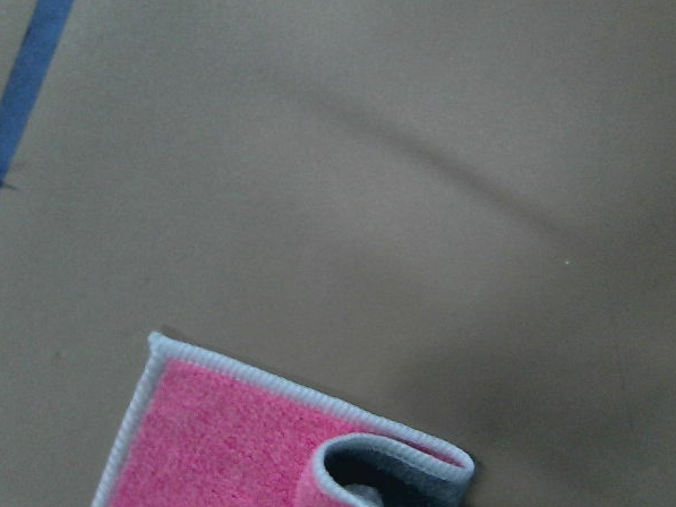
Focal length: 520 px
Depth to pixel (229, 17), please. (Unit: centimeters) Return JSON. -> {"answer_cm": 16.1}
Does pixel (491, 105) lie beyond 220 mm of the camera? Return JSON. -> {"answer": false}
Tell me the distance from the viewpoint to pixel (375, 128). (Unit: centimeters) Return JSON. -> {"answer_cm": 16.8}
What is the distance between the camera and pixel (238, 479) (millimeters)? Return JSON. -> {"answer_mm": 192}
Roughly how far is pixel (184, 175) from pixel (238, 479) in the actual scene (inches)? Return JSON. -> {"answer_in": 4.4}
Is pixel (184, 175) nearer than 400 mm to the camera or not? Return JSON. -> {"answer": true}
